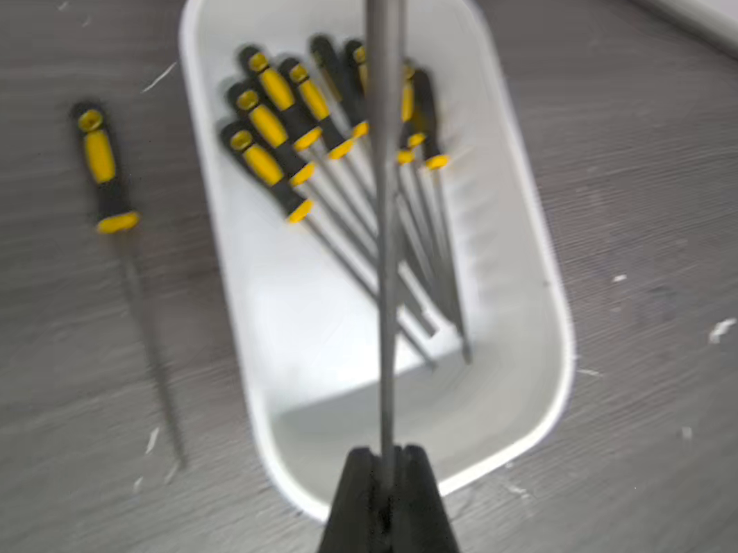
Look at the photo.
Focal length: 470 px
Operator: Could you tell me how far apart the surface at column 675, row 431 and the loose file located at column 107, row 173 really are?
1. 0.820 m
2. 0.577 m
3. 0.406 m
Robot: 3. 0.406 m
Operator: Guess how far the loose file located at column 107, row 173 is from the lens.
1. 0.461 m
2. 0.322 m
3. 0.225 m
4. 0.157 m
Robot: 3. 0.225 m
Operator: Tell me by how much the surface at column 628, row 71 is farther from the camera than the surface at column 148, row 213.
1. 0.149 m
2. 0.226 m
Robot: 1. 0.149 m
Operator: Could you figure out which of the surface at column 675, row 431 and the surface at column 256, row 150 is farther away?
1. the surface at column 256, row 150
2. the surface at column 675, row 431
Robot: 2. the surface at column 675, row 431
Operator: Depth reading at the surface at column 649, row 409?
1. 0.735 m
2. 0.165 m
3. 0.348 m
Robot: 3. 0.348 m
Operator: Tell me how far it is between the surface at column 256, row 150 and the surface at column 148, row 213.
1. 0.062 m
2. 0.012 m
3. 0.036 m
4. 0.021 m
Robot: 1. 0.062 m
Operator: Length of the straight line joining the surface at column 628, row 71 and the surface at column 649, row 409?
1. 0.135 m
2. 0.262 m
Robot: 2. 0.262 m
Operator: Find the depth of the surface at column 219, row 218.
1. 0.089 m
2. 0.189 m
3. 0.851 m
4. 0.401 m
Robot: 2. 0.189 m
